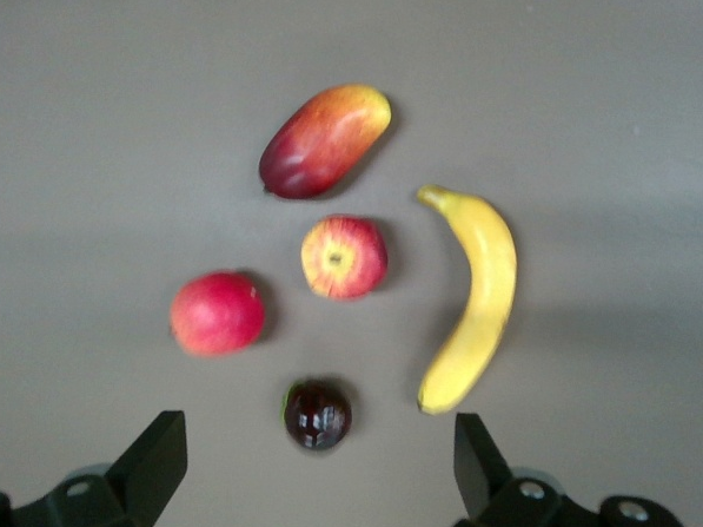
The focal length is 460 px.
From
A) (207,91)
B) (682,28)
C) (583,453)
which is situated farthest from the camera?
(207,91)

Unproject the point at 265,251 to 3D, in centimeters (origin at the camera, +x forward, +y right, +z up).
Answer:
(43.2, -8.1, 1.1)

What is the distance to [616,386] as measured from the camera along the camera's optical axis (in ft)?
1.25

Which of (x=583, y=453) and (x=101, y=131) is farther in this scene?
(x=101, y=131)

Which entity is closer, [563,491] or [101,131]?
[563,491]

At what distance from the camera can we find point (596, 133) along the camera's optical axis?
14.30 inches

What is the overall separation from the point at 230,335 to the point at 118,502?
293 millimetres

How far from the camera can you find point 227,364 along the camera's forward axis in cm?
45.2

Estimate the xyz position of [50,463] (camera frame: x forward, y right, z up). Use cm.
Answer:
(51.1, -34.2, -22.7)

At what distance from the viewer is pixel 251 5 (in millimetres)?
411

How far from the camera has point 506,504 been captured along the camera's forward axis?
10.0 centimetres

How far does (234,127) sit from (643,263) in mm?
372

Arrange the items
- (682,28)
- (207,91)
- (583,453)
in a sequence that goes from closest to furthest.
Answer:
(682,28) → (583,453) → (207,91)

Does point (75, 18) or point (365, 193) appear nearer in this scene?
point (365, 193)

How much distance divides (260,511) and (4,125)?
0.48 meters

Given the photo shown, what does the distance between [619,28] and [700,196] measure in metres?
0.14

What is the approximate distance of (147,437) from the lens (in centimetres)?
12.9

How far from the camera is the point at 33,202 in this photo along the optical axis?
479mm

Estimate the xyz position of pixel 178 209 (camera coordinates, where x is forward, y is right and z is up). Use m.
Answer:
(0.445, -0.170, 0.053)

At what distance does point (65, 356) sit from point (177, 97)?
0.996ft

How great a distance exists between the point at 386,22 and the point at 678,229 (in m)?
0.29

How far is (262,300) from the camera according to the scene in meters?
0.44

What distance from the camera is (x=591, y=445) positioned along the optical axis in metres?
0.39
